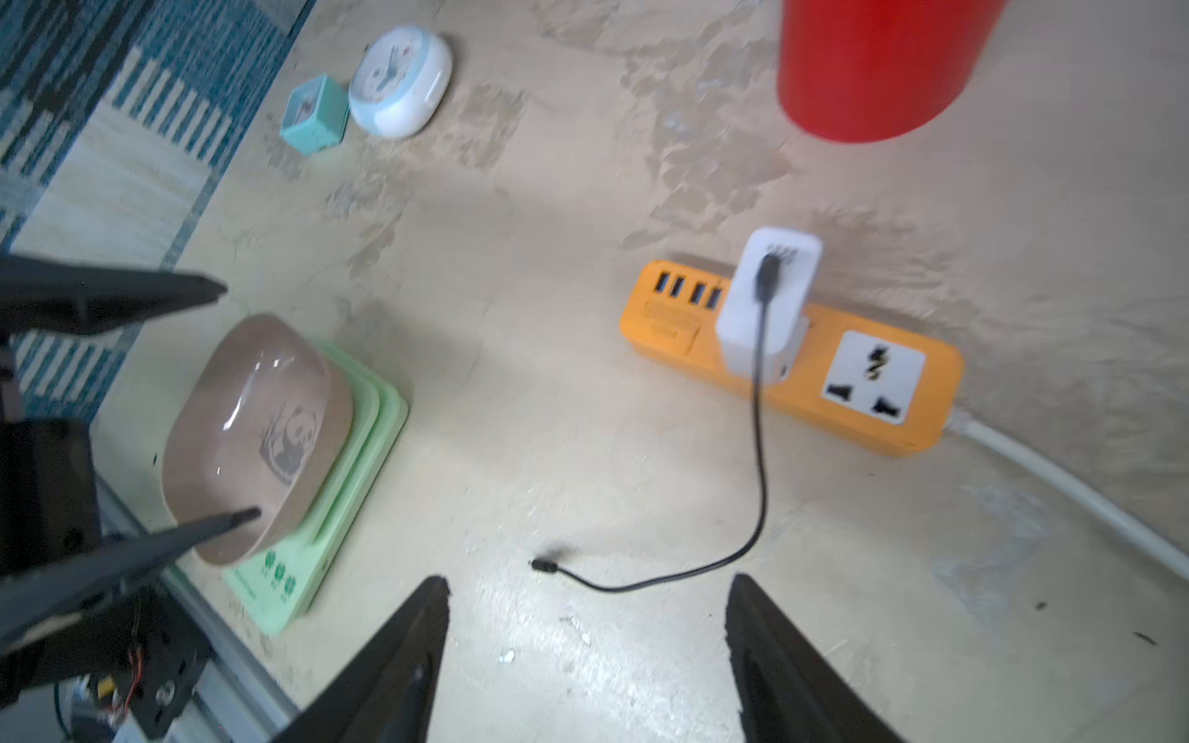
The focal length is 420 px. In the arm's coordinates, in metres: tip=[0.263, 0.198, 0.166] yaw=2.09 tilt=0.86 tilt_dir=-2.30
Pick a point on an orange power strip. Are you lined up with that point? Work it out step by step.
Orange power strip: pixel (666, 323)
Where the gripper would land if it went straight down: (686, 560)
Error right in the picture: about 0.002 m
Error up in the picture: about 0.119 m
Picture right, in the arm's axes = (cos(yaw), sin(yaw)) = (cos(2.09), sin(2.09)) = (-0.496, 0.868)
Picture up, in the arm's axes = (-sin(yaw), cos(yaw)) = (-0.868, -0.496)
Move = error right * picture right + error up * picture up = 0.002 * (-0.496, 0.868) + 0.119 * (-0.868, -0.496) = (-0.104, -0.057) m
New position = tip + move = (0.263, 0.198) + (-0.104, -0.057) = (0.159, 0.141) m
Distance to move = sqrt((-0.104)^2 + (-0.057)^2) = 0.119 m
Lined up (within 0.02 m)? 0.119 >= 0.02, so no
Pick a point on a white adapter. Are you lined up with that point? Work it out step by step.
White adapter: pixel (799, 249)
Where the gripper would land if it went straight down: (686, 560)
Error right in the picture: about 0.067 m
Error up in the picture: about 0.119 m
Picture right, in the arm's axes = (cos(yaw), sin(yaw)) = (cos(2.09), sin(2.09)) = (-0.496, 0.868)
Picture up, in the arm's axes = (-sin(yaw), cos(yaw)) = (-0.868, -0.496)
Move = error right * picture right + error up * picture up = 0.067 * (-0.496, 0.868) + 0.119 * (-0.868, -0.496) = (-0.137, -0.001) m
New position = tip + move = (0.263, 0.198) + (-0.137, -0.001) = (0.126, 0.197) m
Distance to move = sqrt((-0.137)^2 + (-0.001)^2) = 0.137 m
Lined up (within 0.02 m)? 0.137 >= 0.02, so no
